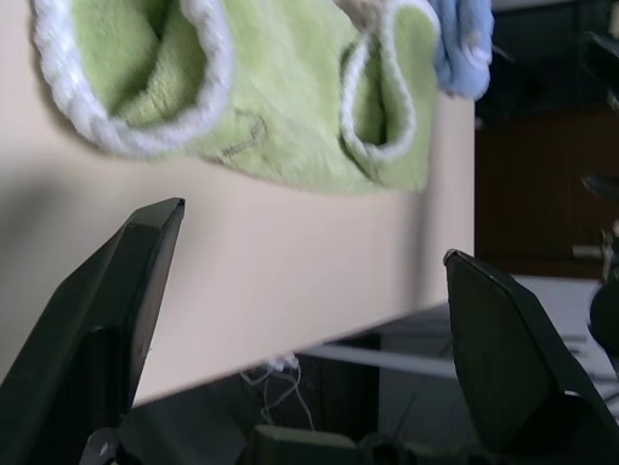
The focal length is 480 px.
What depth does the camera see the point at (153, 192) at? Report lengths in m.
0.183 m
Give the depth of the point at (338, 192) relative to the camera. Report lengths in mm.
312 mm
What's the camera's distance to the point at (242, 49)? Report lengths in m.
0.197 m
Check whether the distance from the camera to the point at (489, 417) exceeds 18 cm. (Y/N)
N
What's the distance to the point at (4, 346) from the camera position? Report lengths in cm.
13.7 cm
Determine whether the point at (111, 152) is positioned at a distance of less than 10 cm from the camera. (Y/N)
N
